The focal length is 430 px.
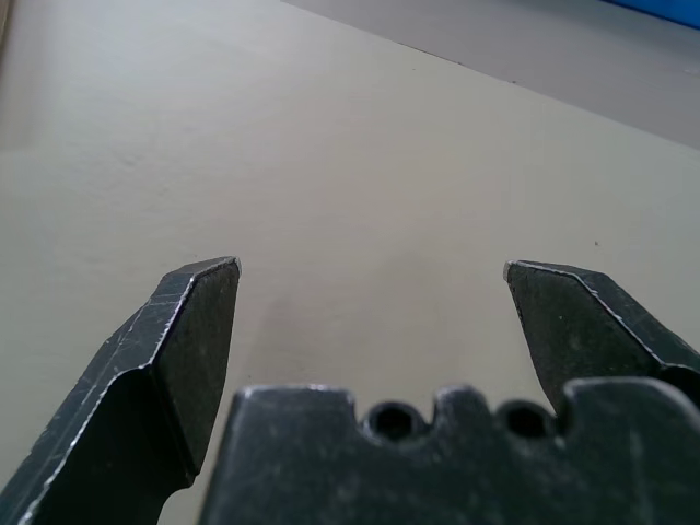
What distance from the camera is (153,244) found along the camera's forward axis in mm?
132

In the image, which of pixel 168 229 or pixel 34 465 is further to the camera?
pixel 168 229

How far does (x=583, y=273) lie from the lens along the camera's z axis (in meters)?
0.076

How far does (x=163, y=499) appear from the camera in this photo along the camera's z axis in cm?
6.4

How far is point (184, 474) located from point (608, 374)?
0.220 ft

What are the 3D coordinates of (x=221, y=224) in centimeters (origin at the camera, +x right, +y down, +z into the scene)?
(-3.9, -1.2, 13.8)

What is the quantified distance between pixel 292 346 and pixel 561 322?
0.062 metres

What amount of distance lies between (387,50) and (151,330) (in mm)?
184

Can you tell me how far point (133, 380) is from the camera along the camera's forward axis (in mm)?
56

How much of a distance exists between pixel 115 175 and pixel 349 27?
134 mm

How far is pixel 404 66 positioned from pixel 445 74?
0.76 inches

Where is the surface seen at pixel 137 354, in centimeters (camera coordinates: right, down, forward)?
(-2.8, 1.3, 5.8)

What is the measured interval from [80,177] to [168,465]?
117mm

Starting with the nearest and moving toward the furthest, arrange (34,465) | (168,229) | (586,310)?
(34,465)
(586,310)
(168,229)

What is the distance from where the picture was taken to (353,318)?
0.373ft

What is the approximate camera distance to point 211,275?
0.262 feet

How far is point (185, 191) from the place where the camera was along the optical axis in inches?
5.71

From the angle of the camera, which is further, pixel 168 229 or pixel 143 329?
pixel 168 229

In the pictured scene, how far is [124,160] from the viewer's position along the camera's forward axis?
5.93 inches

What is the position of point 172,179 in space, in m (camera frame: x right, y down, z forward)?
(-0.059, -0.028, 0.148)

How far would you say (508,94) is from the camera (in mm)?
193

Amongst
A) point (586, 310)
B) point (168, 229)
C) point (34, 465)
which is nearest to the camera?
point (34, 465)

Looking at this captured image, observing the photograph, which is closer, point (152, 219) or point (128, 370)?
point (128, 370)
